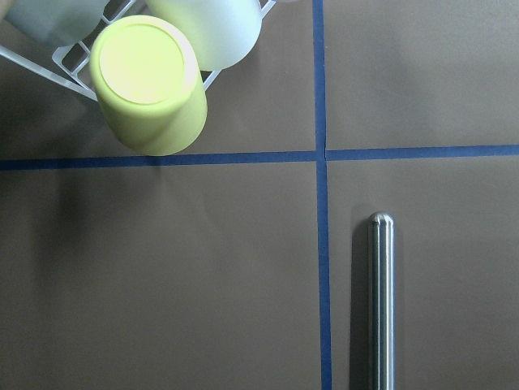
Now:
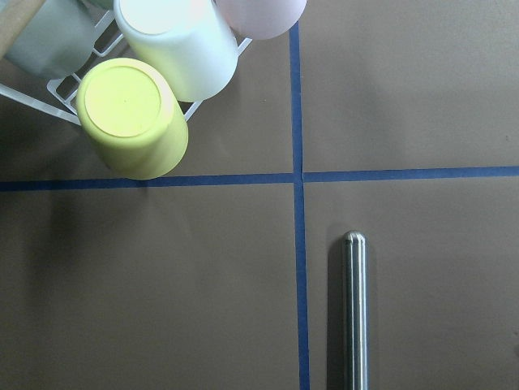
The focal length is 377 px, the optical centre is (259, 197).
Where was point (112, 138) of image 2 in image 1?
[130, 105]
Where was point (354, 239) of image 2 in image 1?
[382, 220]
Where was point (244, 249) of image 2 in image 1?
[263, 231]
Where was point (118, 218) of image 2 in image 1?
[130, 198]
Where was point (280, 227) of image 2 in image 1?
[301, 209]
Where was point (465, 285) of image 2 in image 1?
[496, 270]
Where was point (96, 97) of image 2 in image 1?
[111, 59]
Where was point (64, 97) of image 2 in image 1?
[70, 69]
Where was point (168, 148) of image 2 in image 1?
[188, 119]
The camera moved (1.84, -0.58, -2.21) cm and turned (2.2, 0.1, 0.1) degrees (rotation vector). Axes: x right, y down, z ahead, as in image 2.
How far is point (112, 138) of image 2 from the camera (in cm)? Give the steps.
Match in image 1: (130, 105)
Lens distortion: small
Corrected for the turn = (130, 105) rotated by (-2.2, -0.1, -0.1) degrees = (130, 120)
Disparity in x = 130 - 112 = 18 px
Pixels from centre = 130 - 259 = -129 px
Depth = (focal length * move right - pixels from centre * move ahead) / disparity = (377 * 1.84 - (-129) * (-2.21)) / 18 = (693.68 - 285.09) / 18 = 408.59 / 18 = 22.7 cm
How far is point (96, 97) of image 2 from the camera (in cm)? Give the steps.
Match in image 1: (111, 59)
Lens distortion: small
Corrected for the turn = (111, 59) rotated by (-2.2, -0.1, -0.1) degrees = (112, 75)
Disparity in y = 75 - 97 = -22 px
Pixels from centre = 75 - 197 = -122 px
Depth = (focal length * move down - pixels from centre * move ahead) / disparity = (377 * (-0.58) - (-122) * (-2.21)) / (-22) = (-218.66 - 269.62) / (-22) = -488.28 / (-22) = 22.2 cm
